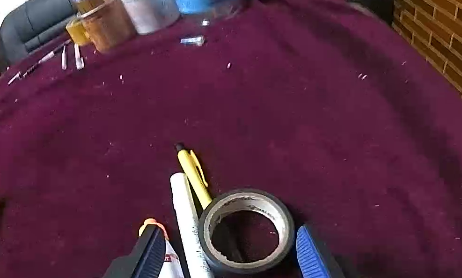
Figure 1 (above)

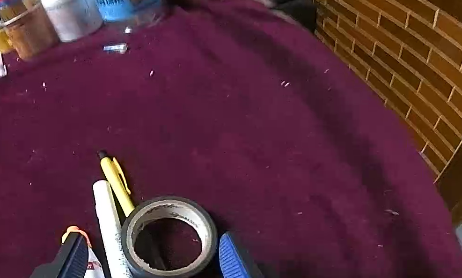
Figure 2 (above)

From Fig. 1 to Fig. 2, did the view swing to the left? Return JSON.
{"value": "no"}

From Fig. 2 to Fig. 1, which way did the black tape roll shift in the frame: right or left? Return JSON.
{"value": "right"}

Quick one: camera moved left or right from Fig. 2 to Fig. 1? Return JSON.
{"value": "left"}

